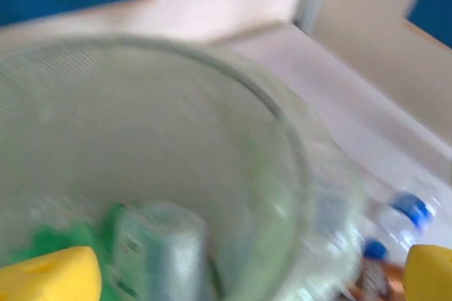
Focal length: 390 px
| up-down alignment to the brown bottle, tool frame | down by 11.9 in |
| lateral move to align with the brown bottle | right by 6.1 in |
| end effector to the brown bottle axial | 10.1 in |
